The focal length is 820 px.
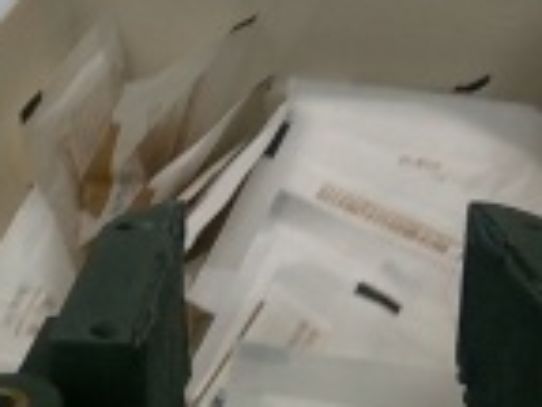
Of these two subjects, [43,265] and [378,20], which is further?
[378,20]

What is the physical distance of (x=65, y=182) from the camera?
209mm

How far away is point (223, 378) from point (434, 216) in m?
0.061

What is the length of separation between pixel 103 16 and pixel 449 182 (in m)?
0.100

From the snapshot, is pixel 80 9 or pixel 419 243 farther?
pixel 80 9

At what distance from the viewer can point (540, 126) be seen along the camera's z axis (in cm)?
19.8

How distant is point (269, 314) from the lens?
16.5 centimetres

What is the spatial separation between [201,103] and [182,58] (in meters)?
0.020

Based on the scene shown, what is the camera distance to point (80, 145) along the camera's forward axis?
0.210 m

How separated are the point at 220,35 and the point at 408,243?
7.5cm

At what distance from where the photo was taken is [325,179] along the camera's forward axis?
191 millimetres

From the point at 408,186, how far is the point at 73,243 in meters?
0.082

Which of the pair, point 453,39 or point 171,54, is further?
point 171,54

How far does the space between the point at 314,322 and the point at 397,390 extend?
2.1 centimetres

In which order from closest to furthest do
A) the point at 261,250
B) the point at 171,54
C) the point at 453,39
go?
the point at 261,250 < the point at 453,39 < the point at 171,54

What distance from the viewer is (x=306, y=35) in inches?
8.26

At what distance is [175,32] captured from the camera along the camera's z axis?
21.7 cm

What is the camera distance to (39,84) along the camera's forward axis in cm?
20.2

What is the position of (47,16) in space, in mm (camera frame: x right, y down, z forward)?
(-56, -47, 205)

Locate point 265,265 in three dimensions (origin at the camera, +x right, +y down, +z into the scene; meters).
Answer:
(-0.001, 0.013, 0.173)

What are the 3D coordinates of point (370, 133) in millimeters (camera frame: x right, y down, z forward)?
(24, -16, 196)

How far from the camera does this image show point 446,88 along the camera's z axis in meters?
0.209

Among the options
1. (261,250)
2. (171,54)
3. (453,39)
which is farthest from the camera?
(171,54)
